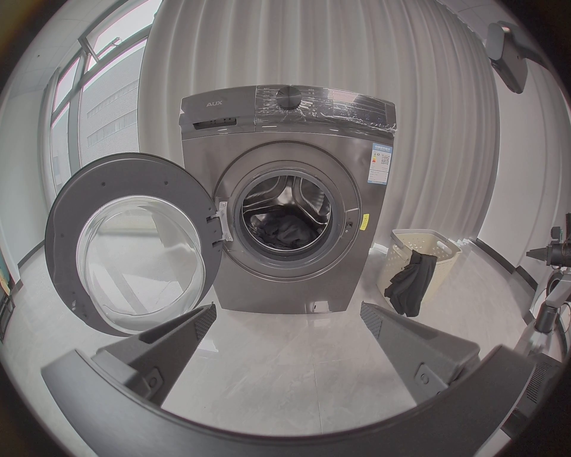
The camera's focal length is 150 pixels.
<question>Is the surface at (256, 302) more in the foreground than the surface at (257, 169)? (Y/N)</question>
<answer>N.</answer>
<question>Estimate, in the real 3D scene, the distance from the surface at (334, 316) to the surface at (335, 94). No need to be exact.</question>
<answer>~83 centimetres</answer>
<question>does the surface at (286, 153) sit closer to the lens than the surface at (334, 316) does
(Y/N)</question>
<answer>Y.</answer>
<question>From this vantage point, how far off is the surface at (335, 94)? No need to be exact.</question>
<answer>Approximately 29 centimetres.</answer>
